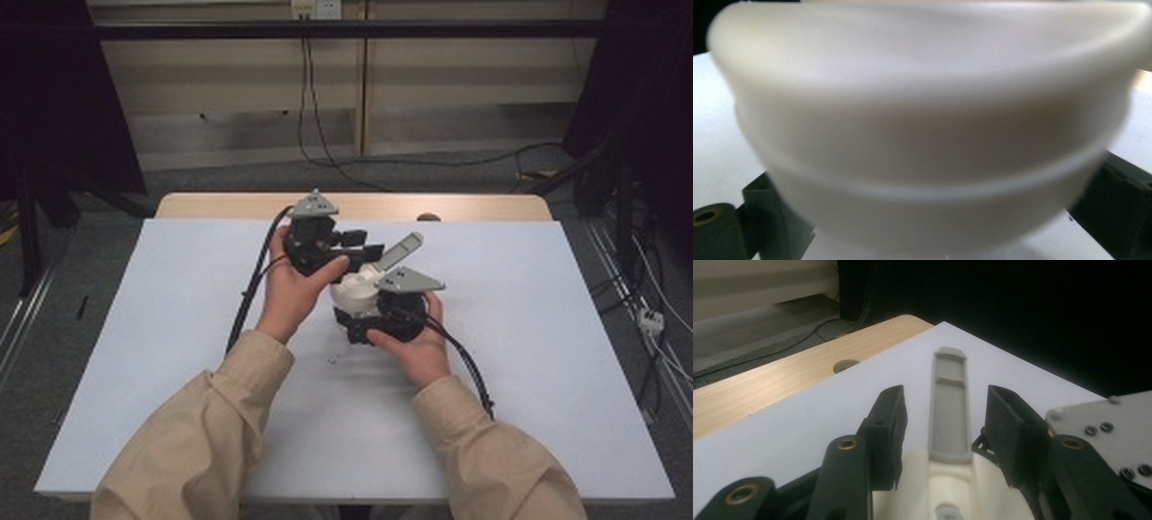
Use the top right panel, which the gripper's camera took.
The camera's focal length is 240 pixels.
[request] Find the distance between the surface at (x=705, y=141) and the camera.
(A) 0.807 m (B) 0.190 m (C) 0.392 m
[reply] (B)
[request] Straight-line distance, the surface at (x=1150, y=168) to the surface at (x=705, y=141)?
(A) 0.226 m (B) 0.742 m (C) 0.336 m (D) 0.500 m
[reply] (C)
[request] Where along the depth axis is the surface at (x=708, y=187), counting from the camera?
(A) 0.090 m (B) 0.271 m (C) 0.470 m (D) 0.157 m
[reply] (D)
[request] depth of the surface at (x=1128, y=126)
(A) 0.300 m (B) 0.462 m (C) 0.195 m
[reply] (C)
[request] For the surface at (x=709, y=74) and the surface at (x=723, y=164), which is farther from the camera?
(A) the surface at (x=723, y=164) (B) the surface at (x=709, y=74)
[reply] (B)
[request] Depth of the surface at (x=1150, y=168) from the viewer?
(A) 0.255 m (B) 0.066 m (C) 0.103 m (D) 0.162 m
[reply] (D)
